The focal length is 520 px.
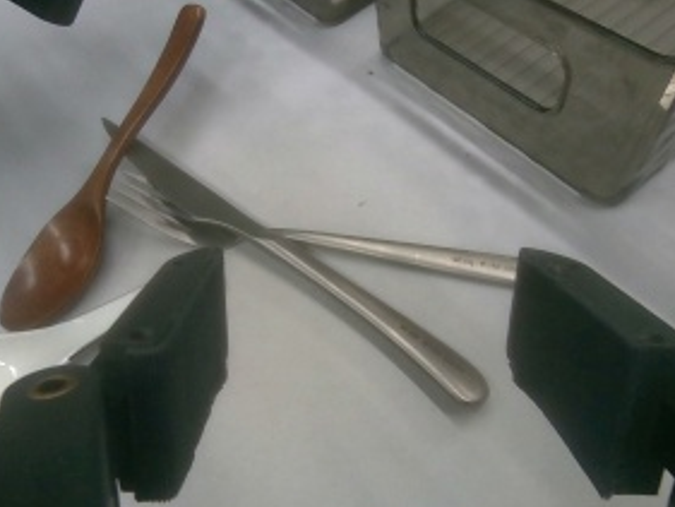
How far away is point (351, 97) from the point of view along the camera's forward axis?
0.275 meters

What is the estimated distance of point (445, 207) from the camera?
9.12 inches

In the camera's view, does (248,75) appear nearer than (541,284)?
No

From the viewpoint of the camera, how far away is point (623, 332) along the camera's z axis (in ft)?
0.235

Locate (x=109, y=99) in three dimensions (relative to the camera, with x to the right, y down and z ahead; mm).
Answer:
(-136, -91, 304)

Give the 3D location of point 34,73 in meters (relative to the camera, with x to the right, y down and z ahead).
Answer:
(-0.195, -0.116, 0.328)

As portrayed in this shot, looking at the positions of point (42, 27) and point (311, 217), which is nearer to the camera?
point (311, 217)

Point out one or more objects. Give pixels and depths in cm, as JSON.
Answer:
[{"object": "knife handle", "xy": [414, 349], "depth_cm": 19.5}]

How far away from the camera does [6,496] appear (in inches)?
1.94

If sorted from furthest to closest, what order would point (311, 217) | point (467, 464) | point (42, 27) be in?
point (42, 27)
point (311, 217)
point (467, 464)

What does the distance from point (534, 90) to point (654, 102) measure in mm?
91

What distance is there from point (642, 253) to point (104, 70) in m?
0.309

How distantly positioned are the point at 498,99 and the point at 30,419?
0.216 metres

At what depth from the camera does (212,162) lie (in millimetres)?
266

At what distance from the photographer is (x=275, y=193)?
0.820 feet

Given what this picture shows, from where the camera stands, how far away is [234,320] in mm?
219

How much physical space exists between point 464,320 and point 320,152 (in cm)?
11.0

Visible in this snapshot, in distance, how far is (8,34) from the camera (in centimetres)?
35.4
